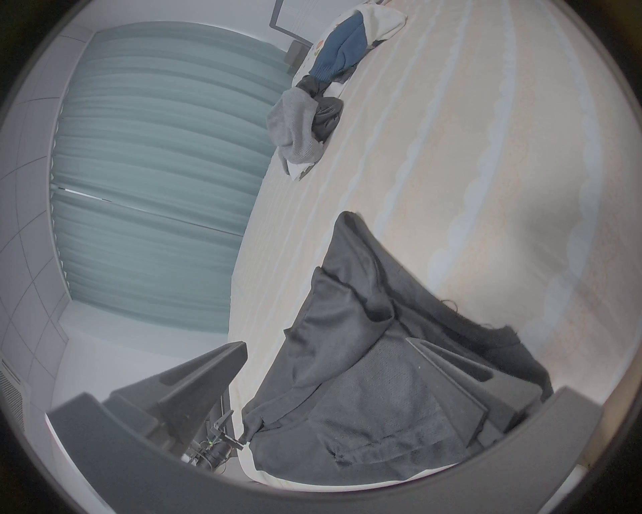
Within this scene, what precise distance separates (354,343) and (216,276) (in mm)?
2029

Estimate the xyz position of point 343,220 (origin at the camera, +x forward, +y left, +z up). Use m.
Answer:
(0.191, -0.025, 0.042)

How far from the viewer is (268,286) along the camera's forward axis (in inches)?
16.96

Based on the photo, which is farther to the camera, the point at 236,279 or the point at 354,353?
the point at 236,279

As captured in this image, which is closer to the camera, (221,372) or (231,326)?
(221,372)

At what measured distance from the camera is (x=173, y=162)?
102.4 cm

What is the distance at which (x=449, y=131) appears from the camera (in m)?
0.109

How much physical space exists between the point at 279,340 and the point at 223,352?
26.4cm

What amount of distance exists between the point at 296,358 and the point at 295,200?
0.326 meters

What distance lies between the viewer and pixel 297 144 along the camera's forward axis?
0.984ft

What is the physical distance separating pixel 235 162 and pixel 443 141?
5.153ft

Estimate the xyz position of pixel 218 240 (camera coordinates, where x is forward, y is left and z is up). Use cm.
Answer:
(156.1, 101.3, 17.3)

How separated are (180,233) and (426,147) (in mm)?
1900

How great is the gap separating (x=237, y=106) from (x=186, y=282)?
1813mm

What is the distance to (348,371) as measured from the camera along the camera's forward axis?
143mm

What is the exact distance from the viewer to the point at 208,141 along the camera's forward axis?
1.072 meters

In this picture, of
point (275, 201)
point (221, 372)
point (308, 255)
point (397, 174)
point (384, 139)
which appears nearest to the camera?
point (221, 372)

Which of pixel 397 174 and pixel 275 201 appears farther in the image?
pixel 275 201

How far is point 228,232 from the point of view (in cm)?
156.3

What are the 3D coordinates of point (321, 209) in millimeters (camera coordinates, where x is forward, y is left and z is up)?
(273, -1, 76)

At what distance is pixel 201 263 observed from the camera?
160.9cm

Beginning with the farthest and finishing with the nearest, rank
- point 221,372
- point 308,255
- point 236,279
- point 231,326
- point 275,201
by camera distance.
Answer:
point 236,279
point 231,326
point 275,201
point 308,255
point 221,372

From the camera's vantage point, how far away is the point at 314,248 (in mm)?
268
